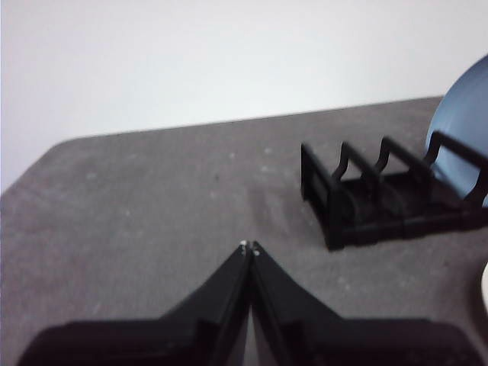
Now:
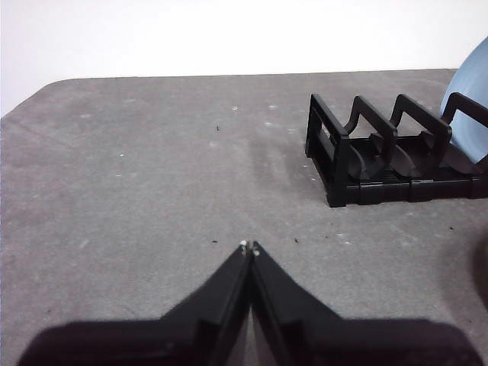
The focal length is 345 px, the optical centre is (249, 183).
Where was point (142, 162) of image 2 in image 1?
[147, 219]
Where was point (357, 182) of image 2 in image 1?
[351, 225]
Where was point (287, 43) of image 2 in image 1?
[277, 88]
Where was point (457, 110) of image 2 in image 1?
[441, 147]
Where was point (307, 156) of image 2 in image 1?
[303, 199]
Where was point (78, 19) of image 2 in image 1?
[80, 84]
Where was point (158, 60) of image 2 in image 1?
[157, 114]
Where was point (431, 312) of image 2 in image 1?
hidden
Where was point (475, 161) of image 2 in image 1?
[463, 195]
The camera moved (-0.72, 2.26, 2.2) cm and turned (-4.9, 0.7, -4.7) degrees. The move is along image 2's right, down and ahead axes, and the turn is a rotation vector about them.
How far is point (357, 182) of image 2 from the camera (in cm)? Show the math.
Same point in image 1: (351, 225)
Lens distortion: small
With the camera's turn undone = (351, 225) rotated by (4.9, -0.7, 4.7) degrees = (343, 203)
Disparity in y = 203 - 182 = 21 px
Pixels from centre = 203 - 183 = 20 px
Depth = (focal length * move down - pixels from centre * move ahead) / disparity = (345 * 2.26 - 20 * 2.2) / 21 = (779.7 - 44) / 21 = 735.7 / 21 = 35.0 cm
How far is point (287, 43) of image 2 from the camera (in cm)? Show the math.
Same point in image 1: (277, 88)
Lens distortion: small
With the camera's turn undone = (277, 88) rotated by (4.9, -0.7, 4.7) degrees = (283, 58)
Disparity in y = 58 - 43 = 15 px
Pixels from centre = 58 - 183 = -125 px
Depth = (focal length * move down - pixels from centre * move ahead) / disparity = (345 * 2.26 - (-125) * 2.2) / 15 = (779.7 - (-275)) / 15 = 1054.7 / 15 = 70.3 cm
